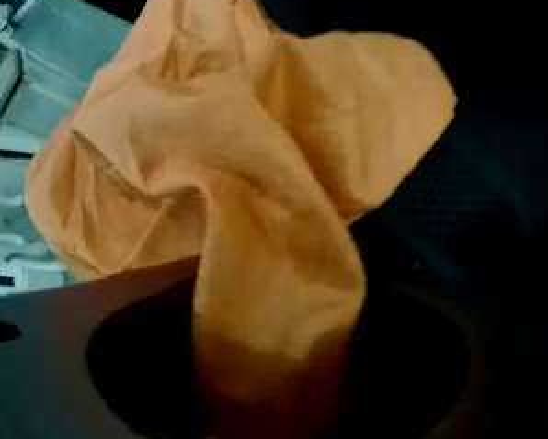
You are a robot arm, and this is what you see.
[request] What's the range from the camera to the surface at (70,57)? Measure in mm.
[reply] 1219
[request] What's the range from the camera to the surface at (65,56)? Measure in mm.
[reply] 1258
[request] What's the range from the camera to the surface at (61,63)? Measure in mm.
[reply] 1265
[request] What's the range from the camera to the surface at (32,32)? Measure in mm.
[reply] 1623
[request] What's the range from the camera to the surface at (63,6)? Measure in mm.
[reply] 1449
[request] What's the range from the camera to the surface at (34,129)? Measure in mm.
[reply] 1069
